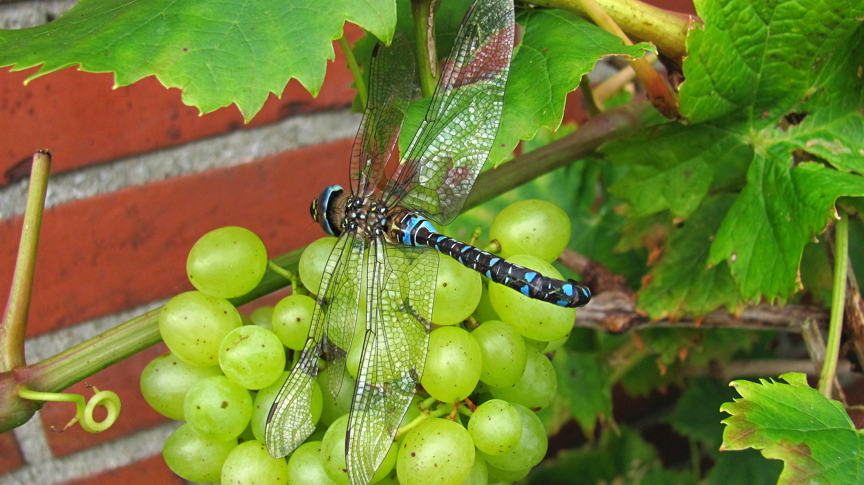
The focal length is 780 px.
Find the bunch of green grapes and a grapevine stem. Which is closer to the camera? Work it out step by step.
Bunch of green grapes: at (448, 398), depth ~ 14.2 cm
Grapevine stem: at (836, 302), depth ~ 16.9 cm
Compare the depths: 14.2 < 16.9
Closer: bunch of green grapes
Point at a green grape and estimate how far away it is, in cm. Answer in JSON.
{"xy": [531, 308], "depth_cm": 14.8}
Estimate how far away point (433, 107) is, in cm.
16.0
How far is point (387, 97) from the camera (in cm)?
17.1
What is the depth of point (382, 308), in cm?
15.2
